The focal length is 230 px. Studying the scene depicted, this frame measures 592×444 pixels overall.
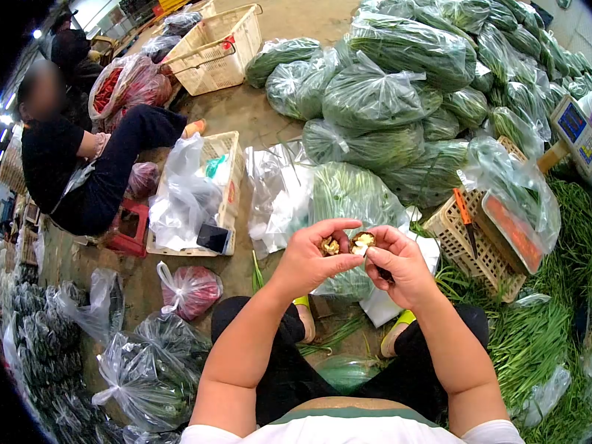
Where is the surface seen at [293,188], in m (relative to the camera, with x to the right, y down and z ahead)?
(-0.011, -0.120, 0.814)

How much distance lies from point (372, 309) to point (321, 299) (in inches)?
6.51

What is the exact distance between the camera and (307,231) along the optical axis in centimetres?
26.1

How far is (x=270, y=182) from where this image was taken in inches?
34.59

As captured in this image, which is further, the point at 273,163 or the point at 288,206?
the point at 273,163

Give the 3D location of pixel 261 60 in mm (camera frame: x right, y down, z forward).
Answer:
(-195, -819, 936)

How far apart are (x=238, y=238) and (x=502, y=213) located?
0.879 m

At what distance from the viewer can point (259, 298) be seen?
10.27 inches

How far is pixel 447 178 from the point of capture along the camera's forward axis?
0.635m

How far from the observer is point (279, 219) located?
736 mm

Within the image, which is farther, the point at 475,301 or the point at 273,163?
the point at 273,163

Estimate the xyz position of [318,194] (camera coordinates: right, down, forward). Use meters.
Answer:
(0.066, -0.080, 0.659)

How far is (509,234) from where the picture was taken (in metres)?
0.405

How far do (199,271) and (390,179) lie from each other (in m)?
0.746

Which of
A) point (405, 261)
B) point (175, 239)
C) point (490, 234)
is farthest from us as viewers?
point (175, 239)

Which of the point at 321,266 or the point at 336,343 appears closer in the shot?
the point at 321,266

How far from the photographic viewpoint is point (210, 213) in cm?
70.6

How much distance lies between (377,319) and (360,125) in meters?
0.594

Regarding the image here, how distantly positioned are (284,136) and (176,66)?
0.800 metres

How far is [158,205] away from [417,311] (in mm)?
831

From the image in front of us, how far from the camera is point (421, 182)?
672mm

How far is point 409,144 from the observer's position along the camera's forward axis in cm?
61.7

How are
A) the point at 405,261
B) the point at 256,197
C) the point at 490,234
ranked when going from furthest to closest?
the point at 256,197
the point at 490,234
the point at 405,261
